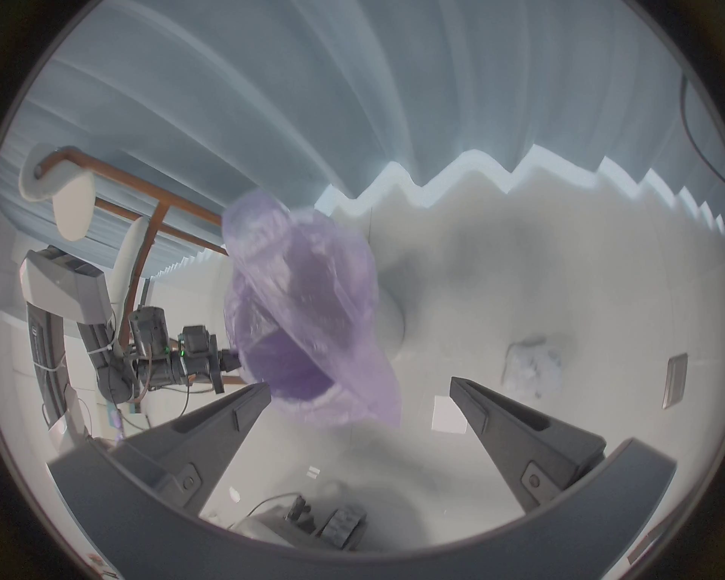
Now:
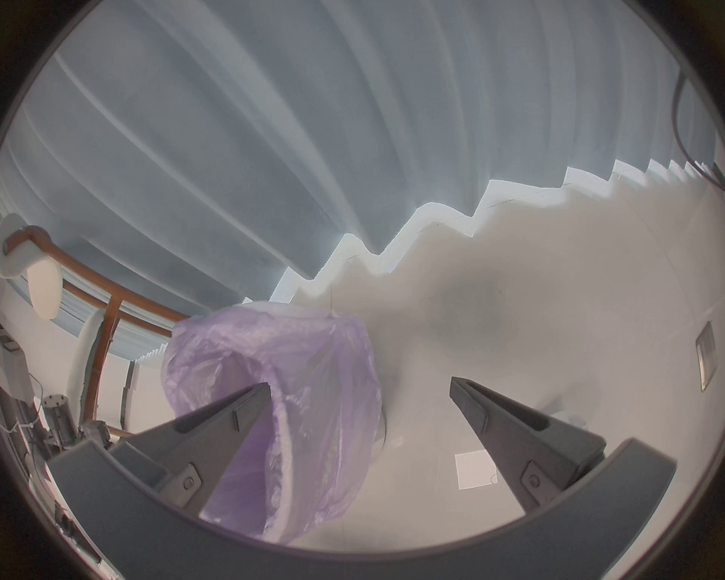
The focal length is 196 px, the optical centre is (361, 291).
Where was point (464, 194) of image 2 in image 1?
[509, 153]
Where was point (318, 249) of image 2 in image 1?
[366, 172]
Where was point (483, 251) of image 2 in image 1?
[512, 206]
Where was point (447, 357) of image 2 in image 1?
[464, 283]
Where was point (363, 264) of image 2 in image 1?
[403, 193]
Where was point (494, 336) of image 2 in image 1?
[505, 276]
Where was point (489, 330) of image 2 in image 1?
[502, 271]
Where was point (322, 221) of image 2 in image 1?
[374, 147]
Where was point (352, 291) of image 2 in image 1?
[390, 215]
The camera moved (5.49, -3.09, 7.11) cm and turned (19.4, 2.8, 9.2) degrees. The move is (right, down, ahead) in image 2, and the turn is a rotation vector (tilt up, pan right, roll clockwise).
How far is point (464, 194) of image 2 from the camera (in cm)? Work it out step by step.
Same point in image 1: (509, 153)
Lens distortion: too large to triangulate
Estimated depth ≈ 32.8 cm
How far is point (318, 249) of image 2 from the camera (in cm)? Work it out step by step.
Same point in image 1: (366, 172)
Lens distortion: too large to triangulate
Estimated depth ≈ 45.6 cm
